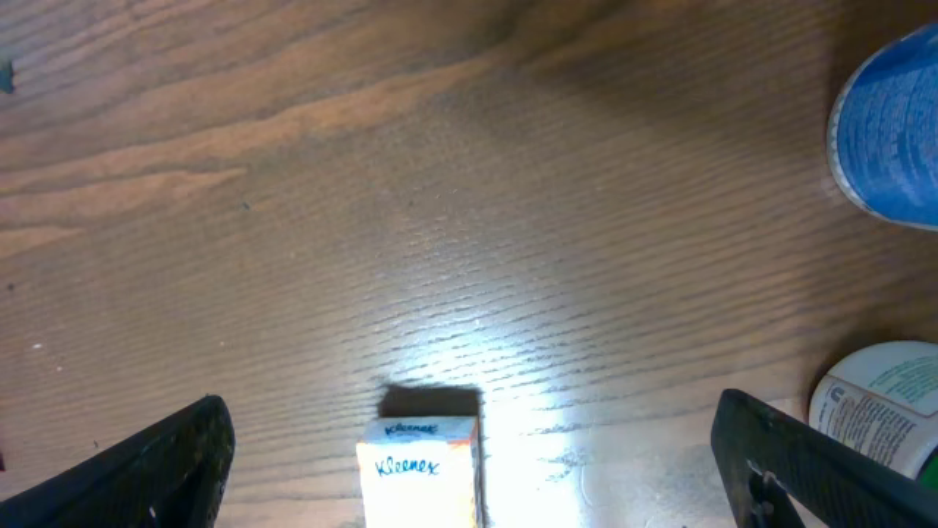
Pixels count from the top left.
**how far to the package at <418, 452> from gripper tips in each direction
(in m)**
left by 0.021; down by 0.091; forward by 0.083

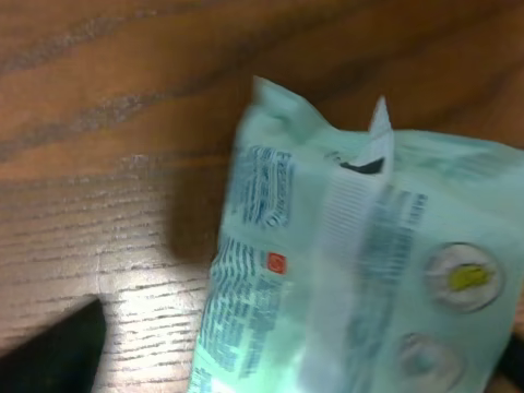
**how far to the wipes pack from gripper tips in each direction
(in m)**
right by 0.030; up by 0.016; back by 0.014

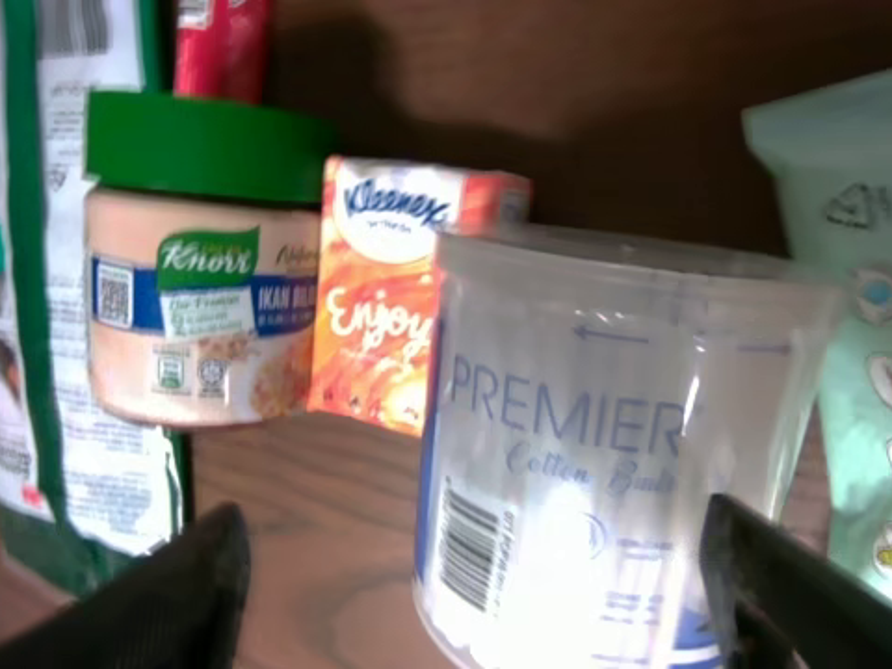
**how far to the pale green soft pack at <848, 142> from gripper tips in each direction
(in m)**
right by 0.077; up by 0.056; forward by 0.054

